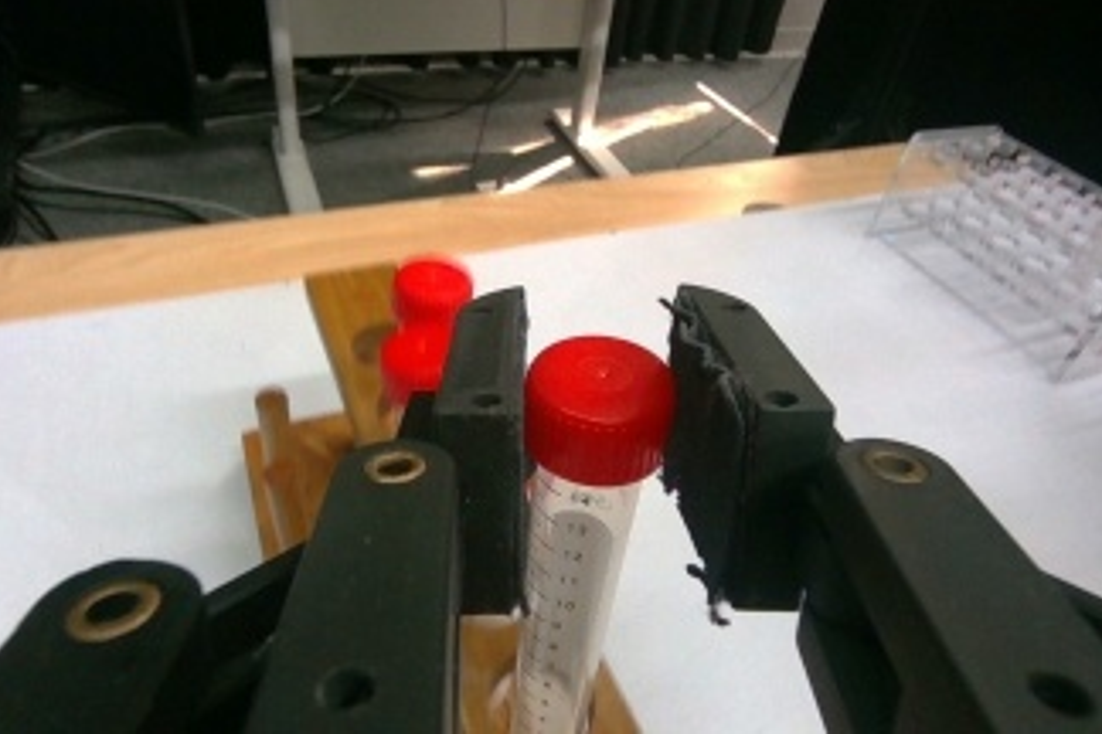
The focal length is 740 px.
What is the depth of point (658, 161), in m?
1.93
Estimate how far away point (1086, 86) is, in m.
1.13
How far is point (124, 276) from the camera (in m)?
0.41
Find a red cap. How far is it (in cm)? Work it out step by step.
Pixel: (596, 382)
Edge pixels: (598, 338), (598, 484)
Apparent span = 484 - 338 = 146 px
True span ~ 1.9 cm
Distance = focal length * true span / apparent span = 740 * 1.9 / 146 = 9.6 cm
